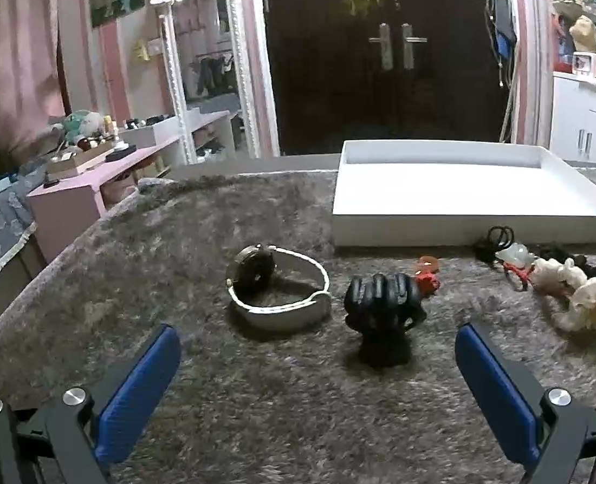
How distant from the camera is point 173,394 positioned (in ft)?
0.605

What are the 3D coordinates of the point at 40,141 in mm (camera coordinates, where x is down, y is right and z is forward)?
(-686, -1818, 1753)

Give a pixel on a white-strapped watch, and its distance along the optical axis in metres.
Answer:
(279, 283), 0.271 metres

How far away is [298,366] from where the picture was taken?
19.6 cm

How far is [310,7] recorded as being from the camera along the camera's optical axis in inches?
60.40

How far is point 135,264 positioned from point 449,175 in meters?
0.412

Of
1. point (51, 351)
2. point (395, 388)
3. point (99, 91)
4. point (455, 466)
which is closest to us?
point (455, 466)

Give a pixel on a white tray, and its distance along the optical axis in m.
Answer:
(473, 230), 0.273 m

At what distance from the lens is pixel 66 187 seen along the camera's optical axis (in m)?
1.075

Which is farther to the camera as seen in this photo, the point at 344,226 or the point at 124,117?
the point at 124,117

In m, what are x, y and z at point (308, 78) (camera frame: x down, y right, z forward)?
(-0.935, 0.049, 1.751)

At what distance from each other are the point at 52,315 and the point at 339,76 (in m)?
1.839

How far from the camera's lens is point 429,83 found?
5.399ft

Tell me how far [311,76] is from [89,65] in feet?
4.490

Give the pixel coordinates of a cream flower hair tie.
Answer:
(588, 291)

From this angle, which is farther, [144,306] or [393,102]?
[393,102]

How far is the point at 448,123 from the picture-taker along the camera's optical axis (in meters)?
1.740

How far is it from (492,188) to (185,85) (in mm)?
1704

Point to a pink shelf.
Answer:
[98, 182]

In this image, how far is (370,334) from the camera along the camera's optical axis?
208mm

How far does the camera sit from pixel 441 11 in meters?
1.412
